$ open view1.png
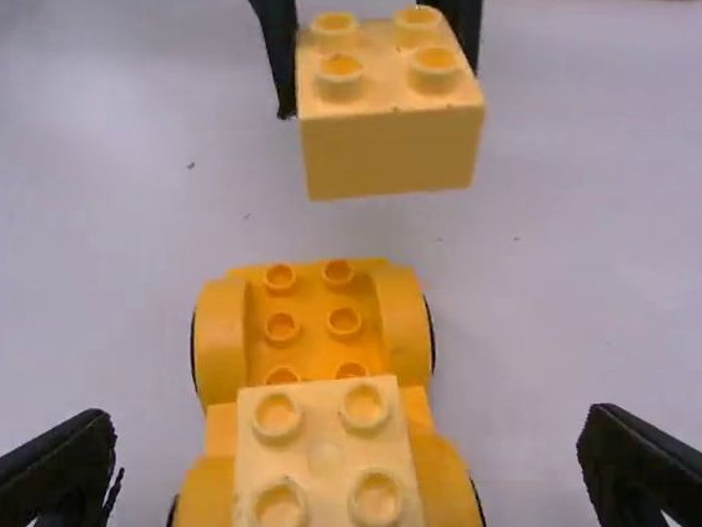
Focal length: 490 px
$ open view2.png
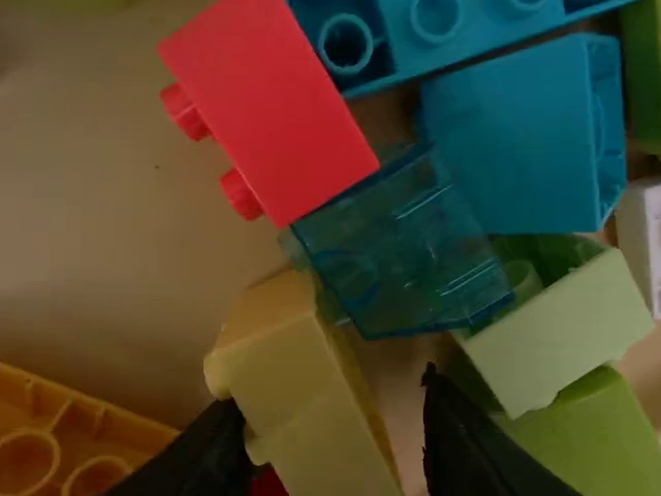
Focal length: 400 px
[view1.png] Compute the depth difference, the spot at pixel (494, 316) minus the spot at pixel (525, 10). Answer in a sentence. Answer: I'd say -15.7 cm.
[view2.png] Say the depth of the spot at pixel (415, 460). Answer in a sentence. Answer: The spot at pixel (415, 460) sits about 11.2 cm away.
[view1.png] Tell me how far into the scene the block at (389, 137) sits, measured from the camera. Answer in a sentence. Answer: Its depth is about 8.5 cm.
